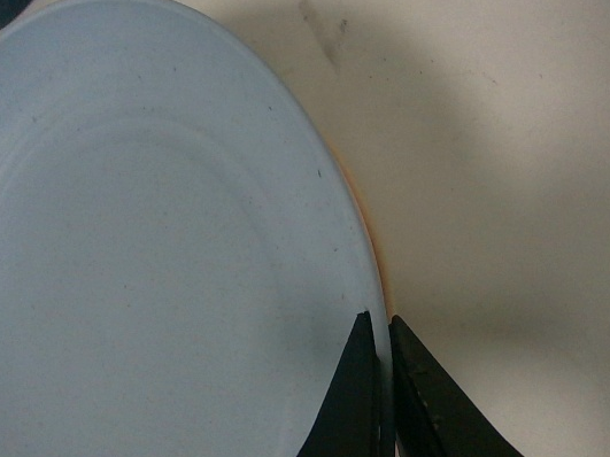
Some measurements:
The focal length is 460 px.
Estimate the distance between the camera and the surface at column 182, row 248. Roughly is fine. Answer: About 6 inches.
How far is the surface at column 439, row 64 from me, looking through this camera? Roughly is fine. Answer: About 6 inches.
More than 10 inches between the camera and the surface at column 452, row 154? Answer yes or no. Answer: No.
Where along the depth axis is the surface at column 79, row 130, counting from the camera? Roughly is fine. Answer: About 6 inches.
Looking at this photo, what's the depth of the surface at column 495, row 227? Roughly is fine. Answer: About 6 inches.
